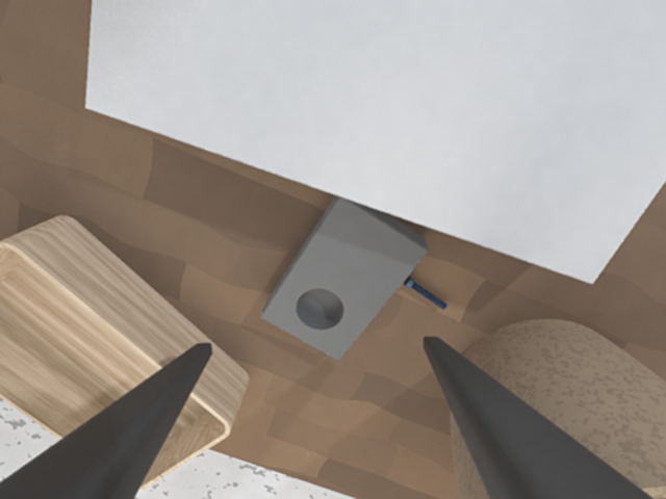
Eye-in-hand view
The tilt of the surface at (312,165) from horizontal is 0°.
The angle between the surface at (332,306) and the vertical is 90°.
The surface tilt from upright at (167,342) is 0°.
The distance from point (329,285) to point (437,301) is 0.046 m.
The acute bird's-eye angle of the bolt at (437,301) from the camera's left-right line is 35°.
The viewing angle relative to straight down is 24°.
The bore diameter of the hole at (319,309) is 0.019 m.
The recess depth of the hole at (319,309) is 0.008 m.
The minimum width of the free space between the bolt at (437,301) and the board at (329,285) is 0.005 m.
